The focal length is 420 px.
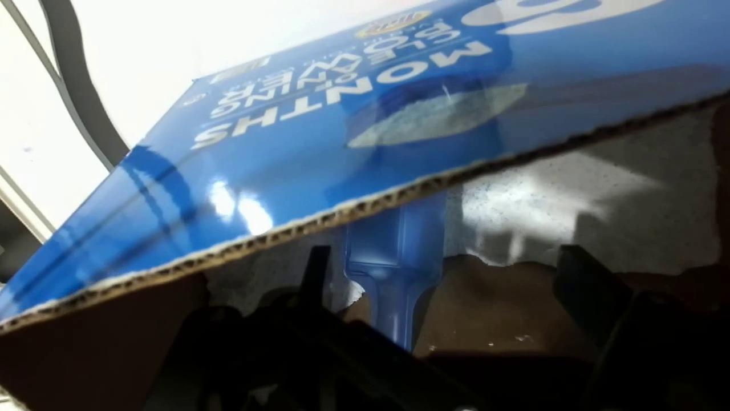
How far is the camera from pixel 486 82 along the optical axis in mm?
128

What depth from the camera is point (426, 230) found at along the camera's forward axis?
25.4cm

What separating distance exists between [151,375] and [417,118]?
0.144 m

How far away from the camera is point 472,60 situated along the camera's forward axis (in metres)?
0.150

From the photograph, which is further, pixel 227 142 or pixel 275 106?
pixel 275 106

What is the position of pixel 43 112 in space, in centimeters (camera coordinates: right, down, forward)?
(-22.4, -6.7, 28.9)

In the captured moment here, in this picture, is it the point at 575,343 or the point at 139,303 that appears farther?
the point at 575,343

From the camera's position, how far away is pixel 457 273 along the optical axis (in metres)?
0.283

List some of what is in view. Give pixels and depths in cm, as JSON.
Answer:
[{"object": "scooper", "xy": [394, 257], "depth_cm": 25.3}]

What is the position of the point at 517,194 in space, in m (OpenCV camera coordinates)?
(0.100, -0.009, 0.278)

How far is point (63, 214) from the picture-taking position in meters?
0.340

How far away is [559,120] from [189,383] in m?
0.098

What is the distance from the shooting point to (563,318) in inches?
9.37

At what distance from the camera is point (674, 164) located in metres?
0.226

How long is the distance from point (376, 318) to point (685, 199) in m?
0.183

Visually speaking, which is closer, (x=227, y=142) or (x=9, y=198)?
(x=227, y=142)

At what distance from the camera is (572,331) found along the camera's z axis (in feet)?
0.755

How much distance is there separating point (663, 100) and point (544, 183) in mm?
186
